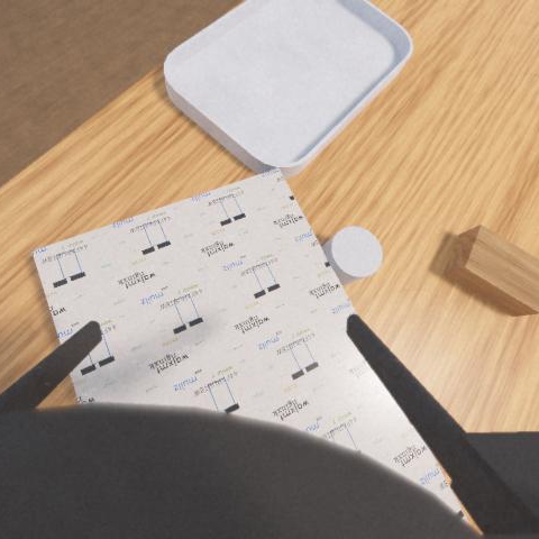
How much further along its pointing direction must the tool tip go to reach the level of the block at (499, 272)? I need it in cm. 9.9 cm
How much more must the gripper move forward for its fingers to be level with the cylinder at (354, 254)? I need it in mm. 86 mm
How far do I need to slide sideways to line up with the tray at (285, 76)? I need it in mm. 43 mm right
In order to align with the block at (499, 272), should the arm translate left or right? right
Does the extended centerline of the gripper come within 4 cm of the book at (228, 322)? yes
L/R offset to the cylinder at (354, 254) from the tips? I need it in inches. 3.2 in right
